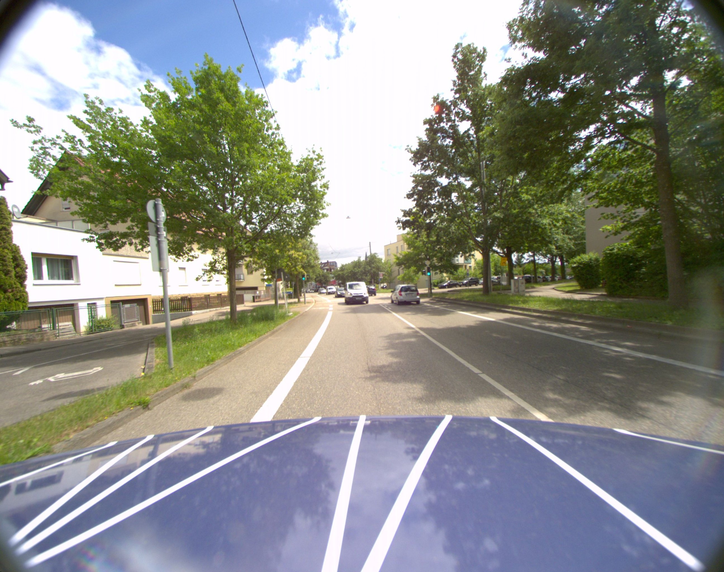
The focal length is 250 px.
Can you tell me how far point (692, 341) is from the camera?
222 inches

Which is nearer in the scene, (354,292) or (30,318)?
(30,318)

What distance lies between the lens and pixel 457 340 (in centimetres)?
762

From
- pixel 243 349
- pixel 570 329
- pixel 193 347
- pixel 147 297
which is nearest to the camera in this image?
pixel 243 349

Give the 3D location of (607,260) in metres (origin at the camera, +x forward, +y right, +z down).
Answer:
(14.19, 13.62, -1.57)

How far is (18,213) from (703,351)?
25.8m

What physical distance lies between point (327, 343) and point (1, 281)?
46.6 feet

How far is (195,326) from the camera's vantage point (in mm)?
11103

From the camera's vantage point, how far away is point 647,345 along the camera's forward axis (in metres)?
6.13

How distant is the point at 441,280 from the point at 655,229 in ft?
156

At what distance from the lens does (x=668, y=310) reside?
718 centimetres

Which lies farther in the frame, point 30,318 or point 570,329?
point 30,318

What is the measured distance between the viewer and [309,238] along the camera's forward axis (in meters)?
14.6

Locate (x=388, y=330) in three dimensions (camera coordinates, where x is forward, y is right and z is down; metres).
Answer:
(9.62, 0.97, 1.58)

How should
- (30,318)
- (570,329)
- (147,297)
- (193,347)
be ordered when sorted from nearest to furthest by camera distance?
(193,347)
(570,329)
(30,318)
(147,297)

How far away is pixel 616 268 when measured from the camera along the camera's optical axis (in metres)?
13.9

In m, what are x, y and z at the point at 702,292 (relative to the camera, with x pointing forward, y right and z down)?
(9.84, 13.11, 0.13)

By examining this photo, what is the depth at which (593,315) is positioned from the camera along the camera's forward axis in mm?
8753

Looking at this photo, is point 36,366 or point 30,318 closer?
point 36,366

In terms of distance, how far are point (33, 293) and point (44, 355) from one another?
641 centimetres

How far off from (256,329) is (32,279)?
13071 millimetres

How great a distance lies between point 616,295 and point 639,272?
5.00 feet

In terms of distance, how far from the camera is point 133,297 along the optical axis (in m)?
17.6
